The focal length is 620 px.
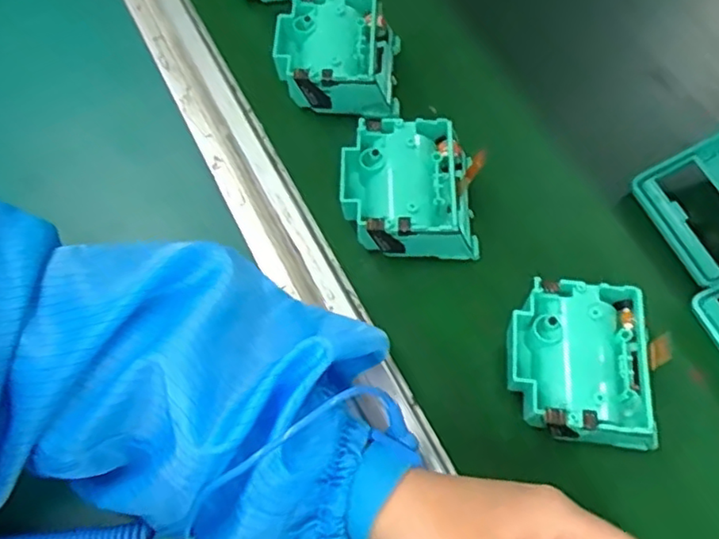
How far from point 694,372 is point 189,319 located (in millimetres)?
266

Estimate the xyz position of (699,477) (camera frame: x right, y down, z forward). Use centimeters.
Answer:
(17.0, 10.4, 30.9)

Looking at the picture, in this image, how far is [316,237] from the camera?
1.217 ft

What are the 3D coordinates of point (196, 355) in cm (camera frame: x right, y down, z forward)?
(-6.8, 3.6, 25.9)

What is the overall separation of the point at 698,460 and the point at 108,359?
0.954 feet

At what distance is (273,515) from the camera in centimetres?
23.7

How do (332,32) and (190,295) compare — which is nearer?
(190,295)

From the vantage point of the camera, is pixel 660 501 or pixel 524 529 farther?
pixel 660 501

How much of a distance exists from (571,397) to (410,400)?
0.084 metres

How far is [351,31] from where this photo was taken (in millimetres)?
397

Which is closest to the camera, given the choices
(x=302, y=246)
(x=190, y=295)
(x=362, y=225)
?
(x=190, y=295)

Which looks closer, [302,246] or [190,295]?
[190,295]

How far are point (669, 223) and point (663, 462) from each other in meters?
0.144

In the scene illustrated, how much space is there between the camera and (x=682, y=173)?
0.395 m

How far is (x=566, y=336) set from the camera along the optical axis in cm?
30.6

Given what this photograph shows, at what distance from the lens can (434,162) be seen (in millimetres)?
350

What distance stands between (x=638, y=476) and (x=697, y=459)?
0.109 ft

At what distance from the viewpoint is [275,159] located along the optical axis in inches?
15.85

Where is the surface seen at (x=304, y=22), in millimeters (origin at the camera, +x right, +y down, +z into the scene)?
(-36, -162, 404)

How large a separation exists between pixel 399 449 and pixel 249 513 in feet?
0.239

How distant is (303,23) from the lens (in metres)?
0.405

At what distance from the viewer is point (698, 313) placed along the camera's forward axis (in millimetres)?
344

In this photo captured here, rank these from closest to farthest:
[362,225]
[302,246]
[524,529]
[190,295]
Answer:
1. [524,529]
2. [190,295]
3. [362,225]
4. [302,246]
